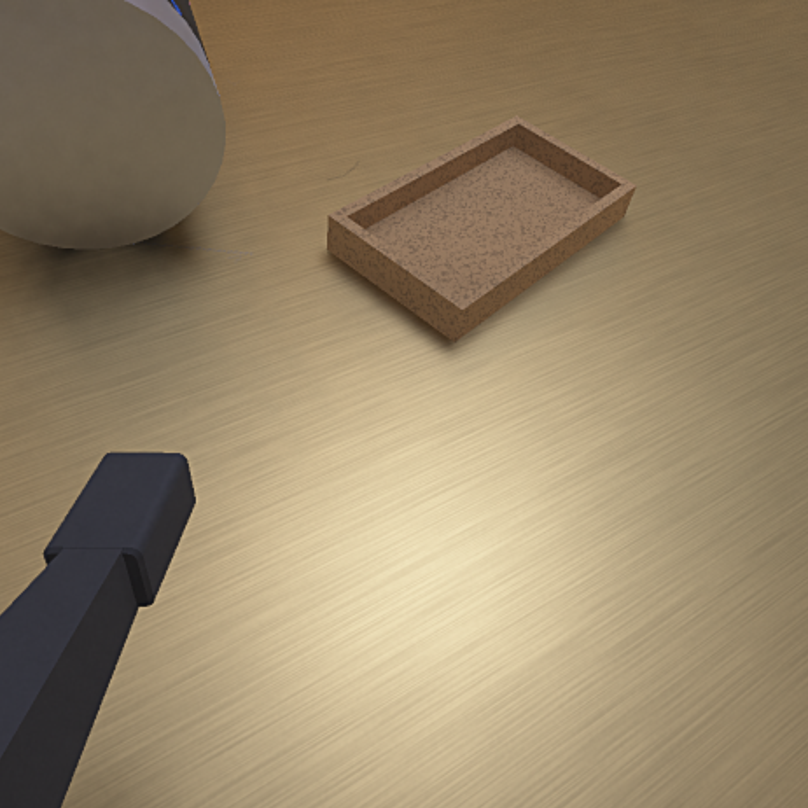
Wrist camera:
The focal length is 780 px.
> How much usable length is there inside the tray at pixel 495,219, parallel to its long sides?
About 3.0 inches
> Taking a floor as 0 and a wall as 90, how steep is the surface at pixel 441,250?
About 0 degrees
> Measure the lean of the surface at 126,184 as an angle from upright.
About 0 degrees
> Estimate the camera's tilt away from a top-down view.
About 40 degrees
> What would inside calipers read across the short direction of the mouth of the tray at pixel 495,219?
About 1.6 inches
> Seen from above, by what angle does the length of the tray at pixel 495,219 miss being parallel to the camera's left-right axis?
About 48 degrees
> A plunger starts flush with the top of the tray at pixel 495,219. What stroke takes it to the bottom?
About 0.3 inches
